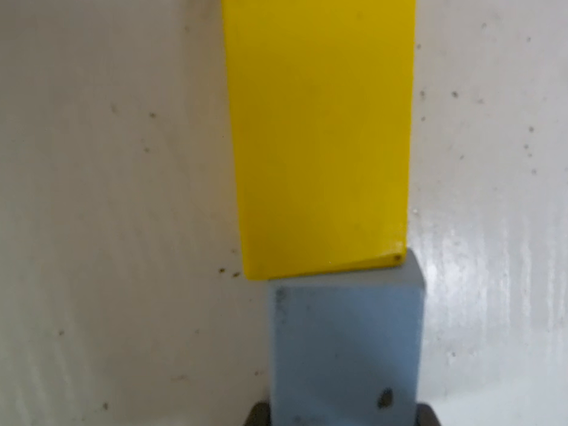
Range to the point at (43, 178), in inches?

3.1

Has the point at (100, 341) got more than 8 in of space between it and the camera? Answer yes or no.

no

Say how far the point at (100, 341) is from the point at (448, 271). Use inches.

3.0

Relative to the camera, is the point at (324, 40) farther off than the point at (216, 368)? Answer yes or no.

no

What's the camera's distance to the point at (22, 115), in inches?

3.0

